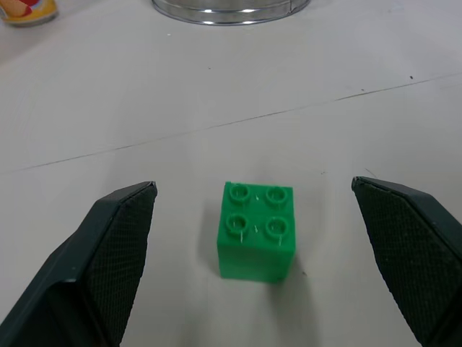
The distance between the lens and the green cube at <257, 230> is 12 centimetres.
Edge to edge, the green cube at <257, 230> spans 3 centimetres.
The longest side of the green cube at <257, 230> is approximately 5 centimetres.
